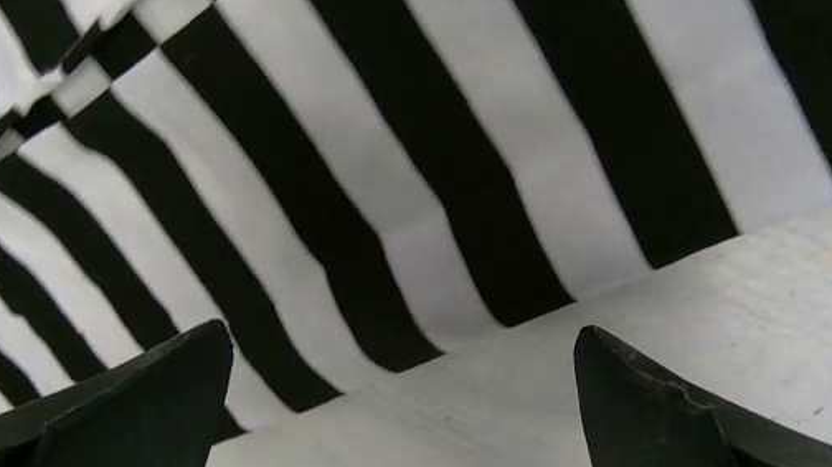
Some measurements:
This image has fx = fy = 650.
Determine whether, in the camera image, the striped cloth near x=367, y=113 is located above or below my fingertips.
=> Above
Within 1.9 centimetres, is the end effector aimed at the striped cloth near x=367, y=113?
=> No
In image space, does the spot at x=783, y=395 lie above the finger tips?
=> No
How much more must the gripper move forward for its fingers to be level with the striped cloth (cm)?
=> 4.5 centimetres
